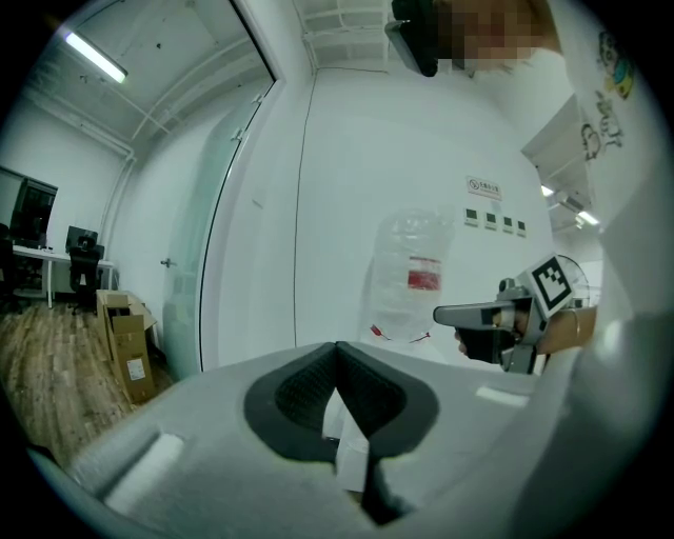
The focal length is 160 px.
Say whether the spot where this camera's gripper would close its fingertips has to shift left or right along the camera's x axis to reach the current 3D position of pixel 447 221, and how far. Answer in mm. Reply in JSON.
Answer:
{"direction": "right", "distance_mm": 348}

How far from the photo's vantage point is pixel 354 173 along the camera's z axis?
79.1 cm

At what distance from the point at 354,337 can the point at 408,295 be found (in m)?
0.381

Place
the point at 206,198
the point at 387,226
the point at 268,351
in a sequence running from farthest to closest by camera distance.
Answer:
the point at 268,351 → the point at 206,198 → the point at 387,226

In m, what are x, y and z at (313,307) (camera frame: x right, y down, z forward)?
(-0.108, 0.204, 0.760)

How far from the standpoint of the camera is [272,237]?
83.3cm

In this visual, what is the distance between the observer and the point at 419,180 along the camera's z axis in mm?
730

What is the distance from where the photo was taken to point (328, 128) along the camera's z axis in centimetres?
85.5

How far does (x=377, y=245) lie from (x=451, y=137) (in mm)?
982

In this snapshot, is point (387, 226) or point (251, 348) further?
point (251, 348)

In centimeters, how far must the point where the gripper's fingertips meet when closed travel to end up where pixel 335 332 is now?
67.6

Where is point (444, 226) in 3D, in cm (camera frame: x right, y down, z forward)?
(35.1, -12.7, 44.3)

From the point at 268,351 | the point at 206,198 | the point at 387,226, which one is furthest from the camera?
the point at 268,351

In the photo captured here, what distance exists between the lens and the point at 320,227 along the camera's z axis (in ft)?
2.599

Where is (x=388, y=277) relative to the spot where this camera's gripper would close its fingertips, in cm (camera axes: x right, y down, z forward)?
(16.2, -1.8, 38.7)

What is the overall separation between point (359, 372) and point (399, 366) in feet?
0.074

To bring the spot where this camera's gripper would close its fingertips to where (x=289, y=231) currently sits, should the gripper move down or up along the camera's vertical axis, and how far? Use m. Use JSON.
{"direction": "up", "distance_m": 0.243}

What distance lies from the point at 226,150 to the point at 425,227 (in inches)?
39.43

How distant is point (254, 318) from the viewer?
2.647 feet

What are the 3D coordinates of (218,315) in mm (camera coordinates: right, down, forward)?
(-539, 226, 620)

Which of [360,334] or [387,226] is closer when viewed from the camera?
[387,226]

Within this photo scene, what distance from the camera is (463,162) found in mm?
694

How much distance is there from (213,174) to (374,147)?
2.953ft

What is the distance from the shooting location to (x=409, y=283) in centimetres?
46.1

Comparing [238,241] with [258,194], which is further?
[258,194]

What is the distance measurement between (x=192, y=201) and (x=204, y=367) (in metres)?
0.892

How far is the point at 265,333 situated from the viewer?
788 millimetres
